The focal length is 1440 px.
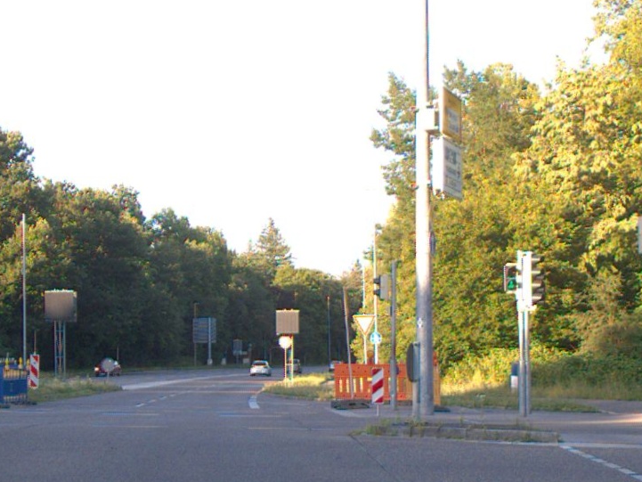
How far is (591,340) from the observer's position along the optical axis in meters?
56.1

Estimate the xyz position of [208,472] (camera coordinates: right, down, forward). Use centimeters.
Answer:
(-125, 247, 1596)

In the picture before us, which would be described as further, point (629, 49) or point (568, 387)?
point (629, 49)

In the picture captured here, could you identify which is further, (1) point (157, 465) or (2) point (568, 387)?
(2) point (568, 387)

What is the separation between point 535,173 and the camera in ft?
222

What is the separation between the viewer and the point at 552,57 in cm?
6711

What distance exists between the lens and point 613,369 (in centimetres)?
4869

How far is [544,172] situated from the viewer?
214ft

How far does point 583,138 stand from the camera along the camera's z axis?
66329 millimetres

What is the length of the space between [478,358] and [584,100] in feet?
42.8

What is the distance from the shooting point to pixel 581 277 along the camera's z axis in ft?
208

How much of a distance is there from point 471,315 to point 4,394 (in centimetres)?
2561

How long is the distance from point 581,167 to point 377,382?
34009 millimetres

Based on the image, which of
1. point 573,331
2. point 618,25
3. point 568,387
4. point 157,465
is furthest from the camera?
point 618,25

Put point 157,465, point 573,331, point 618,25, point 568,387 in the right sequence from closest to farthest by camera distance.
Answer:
point 157,465 < point 568,387 < point 573,331 < point 618,25

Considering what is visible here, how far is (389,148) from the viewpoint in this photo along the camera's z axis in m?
80.7

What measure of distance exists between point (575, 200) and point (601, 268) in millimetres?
3016

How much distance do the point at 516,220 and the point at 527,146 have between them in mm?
19932

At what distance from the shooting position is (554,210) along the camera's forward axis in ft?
203

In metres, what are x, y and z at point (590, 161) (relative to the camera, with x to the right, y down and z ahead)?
(11.85, -3.30, 64.98)

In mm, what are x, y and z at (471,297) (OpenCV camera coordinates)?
(6213, 2247, 60483)

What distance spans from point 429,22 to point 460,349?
2831 centimetres

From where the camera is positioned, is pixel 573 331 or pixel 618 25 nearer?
pixel 573 331
